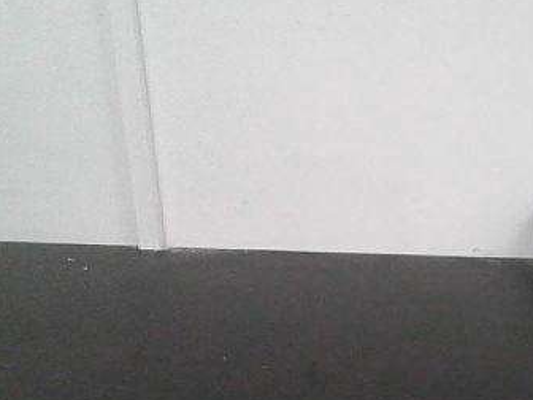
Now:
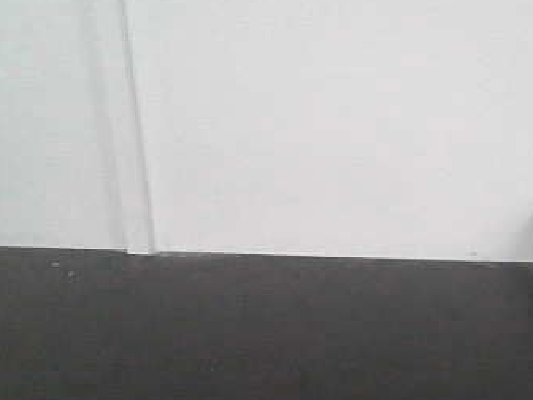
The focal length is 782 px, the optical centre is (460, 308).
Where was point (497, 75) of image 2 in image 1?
[498, 76]
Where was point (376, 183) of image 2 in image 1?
[381, 181]
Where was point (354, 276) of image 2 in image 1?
[359, 271]
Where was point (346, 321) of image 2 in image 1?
[352, 314]
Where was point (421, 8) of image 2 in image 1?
[424, 11]
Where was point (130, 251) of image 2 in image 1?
[142, 247]
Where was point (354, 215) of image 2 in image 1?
[359, 212]
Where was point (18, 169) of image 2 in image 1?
[32, 166]
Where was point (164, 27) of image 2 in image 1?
[175, 29]
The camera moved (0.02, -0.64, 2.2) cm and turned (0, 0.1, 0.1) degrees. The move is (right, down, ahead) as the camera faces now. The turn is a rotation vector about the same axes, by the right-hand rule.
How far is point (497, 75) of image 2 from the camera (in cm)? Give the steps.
In image 1: (498, 76)
Lens distortion: small
Without the rotation = (498, 76) rotated by (0, -0.1, -0.1) degrees = (496, 76)
Disparity in x = 496 - 497 = -1 px, too small to triangulate
Depth by eye: about 75.9 cm
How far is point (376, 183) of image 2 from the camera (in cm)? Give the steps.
In image 1: (381, 181)
Lens distortion: small
Without the rotation = (381, 181) rotated by (0, -0.1, -0.1) degrees = (379, 181)
Disparity in x = 379 - 376 = 3 px, too small to triangulate
Depth by eye: about 80.0 cm
